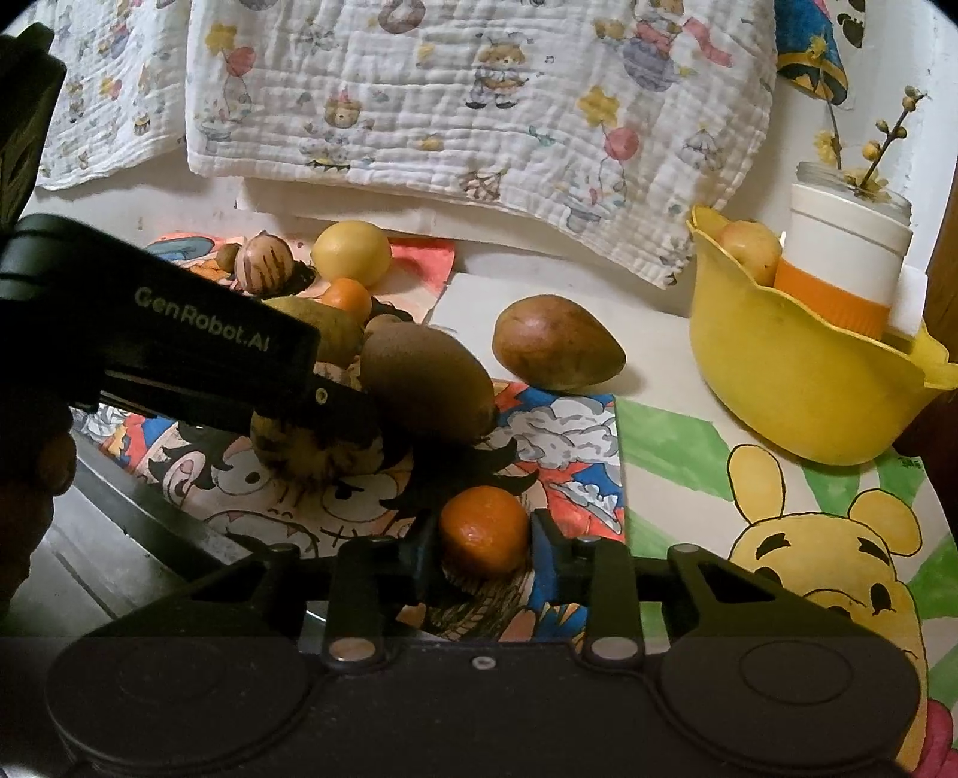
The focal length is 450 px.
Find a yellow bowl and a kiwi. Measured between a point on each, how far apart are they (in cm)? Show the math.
Yellow bowl: at (833, 395), depth ≈ 17.5 cm
Kiwi: at (424, 379), depth ≈ 18.0 cm
Gap in the image plane ≈ 19.9 cm
Depth gap = 18.0 - 17.5 = 0.5 cm
Distance = √(gap in the image plane² + depth gap²) = √(19.9² + 0.5²) = 19.9 cm
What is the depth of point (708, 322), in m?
0.24
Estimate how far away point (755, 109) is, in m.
0.22
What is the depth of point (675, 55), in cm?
20.8
